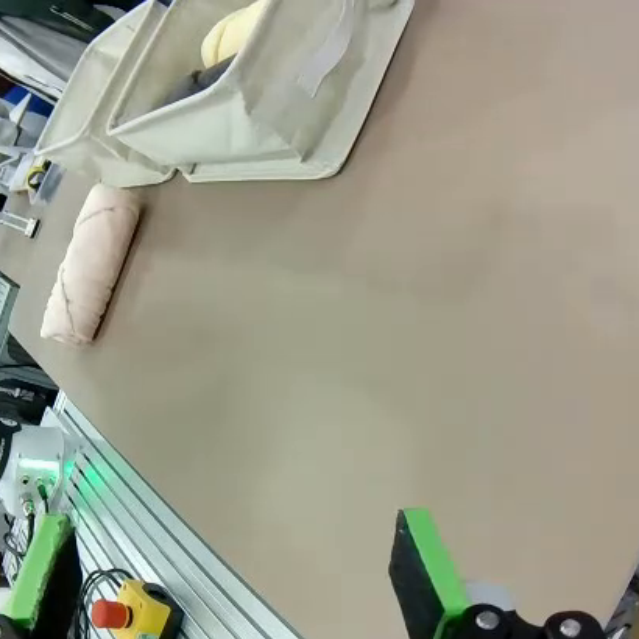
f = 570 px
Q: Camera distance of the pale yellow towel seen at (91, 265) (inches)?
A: 27.3 inches or so.
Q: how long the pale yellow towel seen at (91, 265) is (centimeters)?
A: That's around 21.0 centimeters.
